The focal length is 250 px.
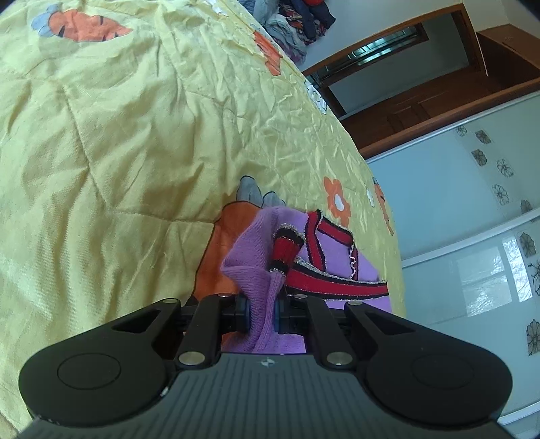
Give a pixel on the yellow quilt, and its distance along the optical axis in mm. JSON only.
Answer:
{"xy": [118, 152], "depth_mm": 135}

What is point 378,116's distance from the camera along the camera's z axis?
2.28 metres

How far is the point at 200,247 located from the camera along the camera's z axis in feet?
0.56

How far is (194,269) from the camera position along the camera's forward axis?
16.1cm

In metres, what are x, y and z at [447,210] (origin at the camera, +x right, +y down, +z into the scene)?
(0.852, -0.079, 0.967)

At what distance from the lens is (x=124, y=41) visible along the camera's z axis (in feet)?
0.48

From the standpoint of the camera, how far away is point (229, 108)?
0.25 m

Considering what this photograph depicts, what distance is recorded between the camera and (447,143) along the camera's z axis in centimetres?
112.2

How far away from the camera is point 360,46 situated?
5.763ft

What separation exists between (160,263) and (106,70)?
5.86 inches

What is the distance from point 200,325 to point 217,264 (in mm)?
103

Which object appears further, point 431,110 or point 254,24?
point 431,110

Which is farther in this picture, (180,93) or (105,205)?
(180,93)

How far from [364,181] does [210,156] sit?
1.836 ft

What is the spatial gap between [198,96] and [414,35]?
4238 millimetres

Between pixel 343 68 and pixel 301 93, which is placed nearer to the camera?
pixel 301 93

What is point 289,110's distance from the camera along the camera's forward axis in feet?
1.27

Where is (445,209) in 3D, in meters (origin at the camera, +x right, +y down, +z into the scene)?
(0.849, -0.084, 0.974)
